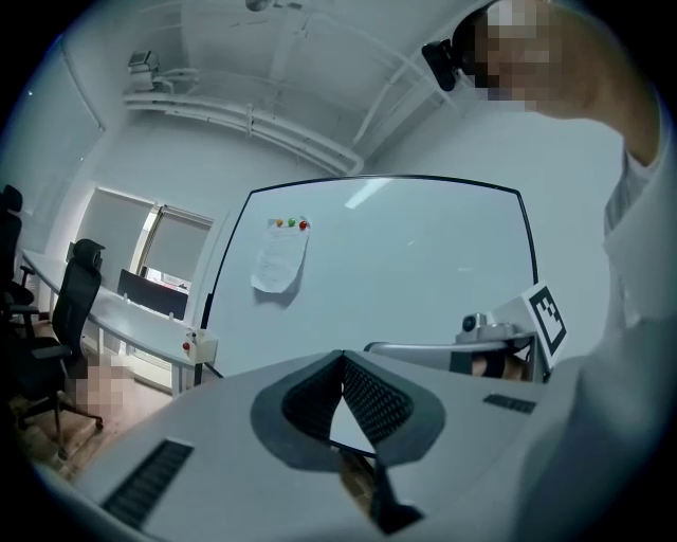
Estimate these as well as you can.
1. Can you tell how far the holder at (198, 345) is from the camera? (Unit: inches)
18.3 in
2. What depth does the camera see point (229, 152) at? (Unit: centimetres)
134.2 cm
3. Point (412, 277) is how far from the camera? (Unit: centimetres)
39.3 cm
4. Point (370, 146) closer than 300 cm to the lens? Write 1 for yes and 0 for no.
1
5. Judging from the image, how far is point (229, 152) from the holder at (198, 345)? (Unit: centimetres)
197.1 cm
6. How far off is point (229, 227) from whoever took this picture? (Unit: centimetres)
131.4 cm
